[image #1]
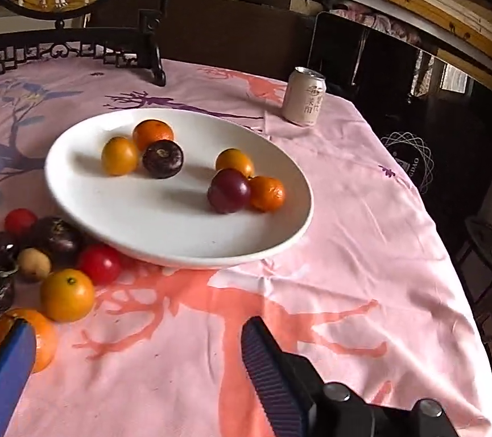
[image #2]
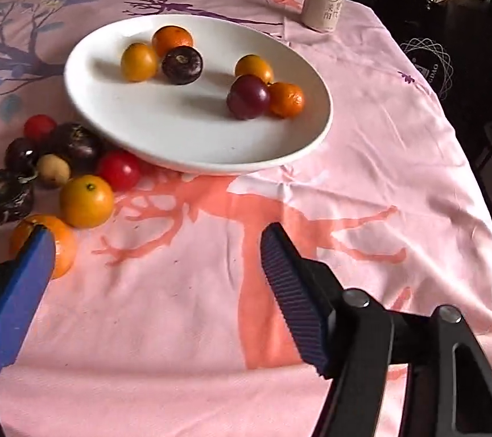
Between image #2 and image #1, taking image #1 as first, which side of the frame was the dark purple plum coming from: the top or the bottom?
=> the bottom
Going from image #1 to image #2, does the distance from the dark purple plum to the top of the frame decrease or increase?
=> decrease
